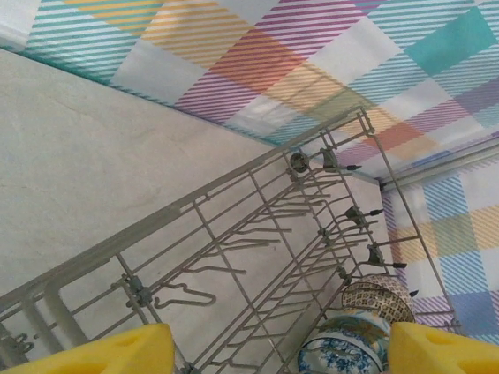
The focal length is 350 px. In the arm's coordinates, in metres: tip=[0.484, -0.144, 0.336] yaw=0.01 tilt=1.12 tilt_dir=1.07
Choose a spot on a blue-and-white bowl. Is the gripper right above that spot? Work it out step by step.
Blue-and-white bowl: at (340, 357)
Where the gripper would land: (18, 365)
Error right in the image ≈ 0.303 m
Error up in the image ≈ 0.010 m
Image right, in the arm's axes = (cos(yaw), sin(yaw)) = (cos(0.01), sin(0.01)) = (1.000, 0.010)
Image up, in the arm's axes = (-sin(yaw), cos(yaw)) = (-0.010, 1.000)
Move = error right × image right + error up × image up = 0.303 × (1.000, 0.010) + 0.010 × (-0.010, 1.000) = (0.303, 0.013) m
New position = tip + move = (0.484, -0.144) + (0.303, 0.013) = (0.787, -0.131) m
Length of the move = √(0.303² + 0.013²) = 0.303 m
Lined up (within 0.02 m)? 0.303 ≥ 0.02, so no
